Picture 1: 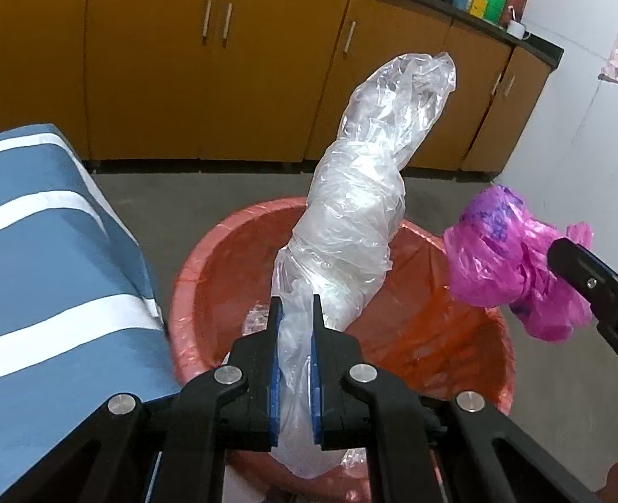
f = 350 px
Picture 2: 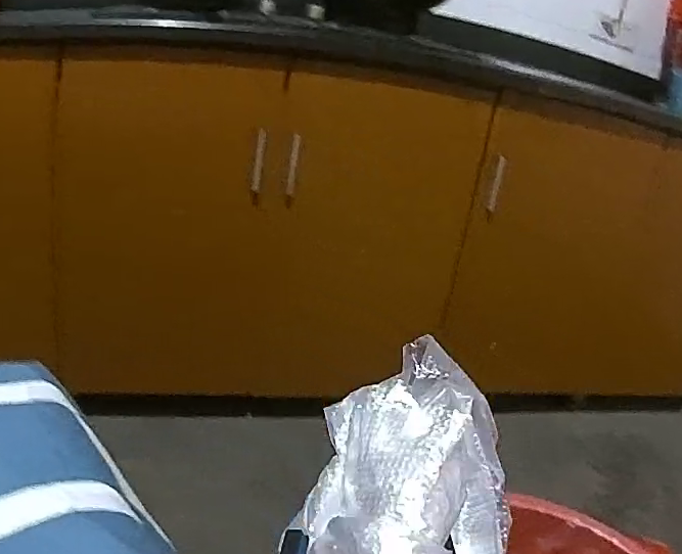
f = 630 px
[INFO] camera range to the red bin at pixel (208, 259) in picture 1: 25.1 centimeters
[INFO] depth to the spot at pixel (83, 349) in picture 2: 113.0 centimeters
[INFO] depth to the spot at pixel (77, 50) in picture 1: 67.9 centimeters
